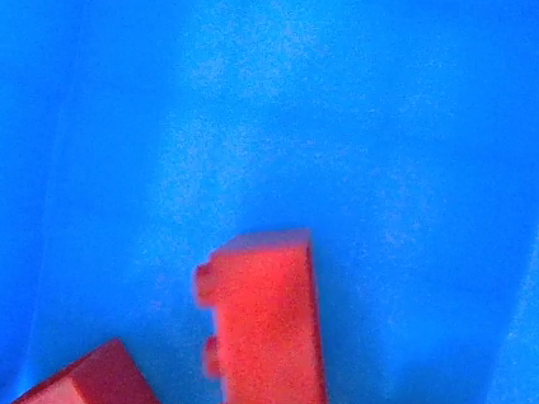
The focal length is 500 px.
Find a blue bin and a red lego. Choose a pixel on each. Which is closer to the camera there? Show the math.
Blue bin: at (61, 122), depth ~ 13.7 cm
Red lego: at (256, 283), depth ~ 10.3 cm
Comparison: 10.3 < 13.7
Closer to the camera: red lego
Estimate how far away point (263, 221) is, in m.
0.133
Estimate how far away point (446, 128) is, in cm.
12.6
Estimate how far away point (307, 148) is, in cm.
13.0
